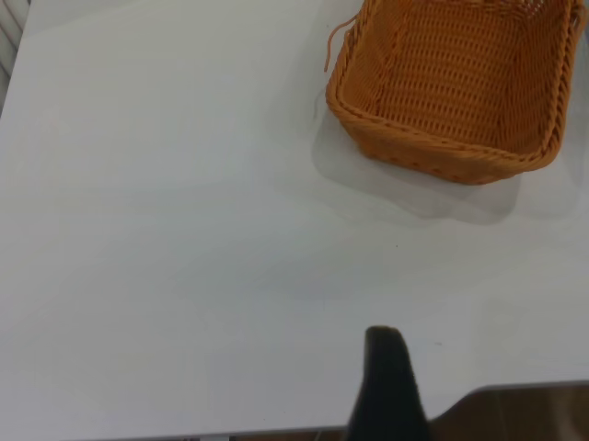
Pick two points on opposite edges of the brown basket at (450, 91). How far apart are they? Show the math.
Physical span ≈ 21.0 cm
Edge pixels: (327, 92), (570, 92)
Span in the image = 570 - 327 = 243 px
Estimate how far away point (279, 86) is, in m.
0.62
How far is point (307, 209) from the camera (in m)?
0.55
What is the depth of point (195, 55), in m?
0.64
